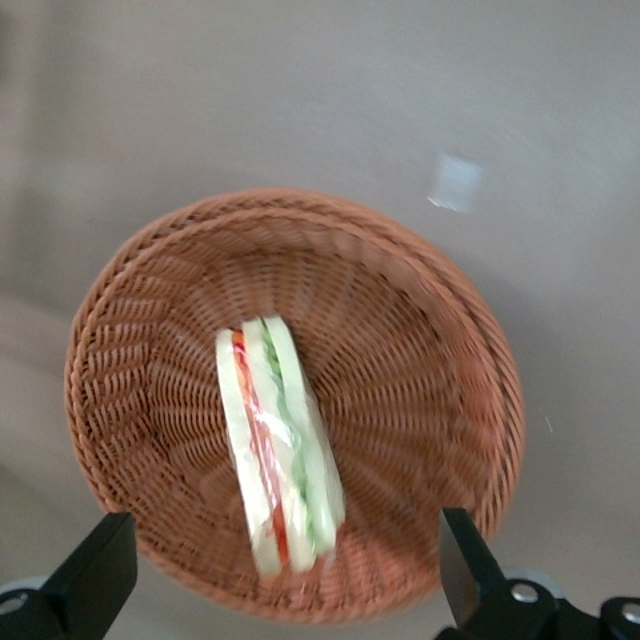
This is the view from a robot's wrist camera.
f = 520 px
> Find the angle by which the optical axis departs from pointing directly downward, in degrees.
16 deg
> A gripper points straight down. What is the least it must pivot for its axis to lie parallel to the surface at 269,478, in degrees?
54 deg
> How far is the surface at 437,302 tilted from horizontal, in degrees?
67 deg
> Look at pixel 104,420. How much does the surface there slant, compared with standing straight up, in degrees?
28 deg
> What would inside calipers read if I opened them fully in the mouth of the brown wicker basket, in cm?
27 centimetres
